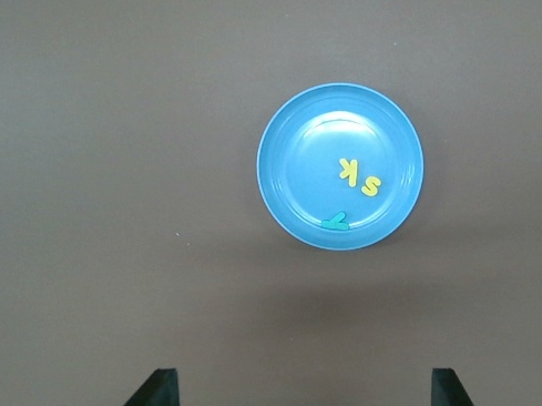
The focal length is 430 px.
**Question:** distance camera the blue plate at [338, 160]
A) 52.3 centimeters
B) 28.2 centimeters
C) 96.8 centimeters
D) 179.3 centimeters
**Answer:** A

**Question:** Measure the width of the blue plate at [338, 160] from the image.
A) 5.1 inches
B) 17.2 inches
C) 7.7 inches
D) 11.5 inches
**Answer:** C

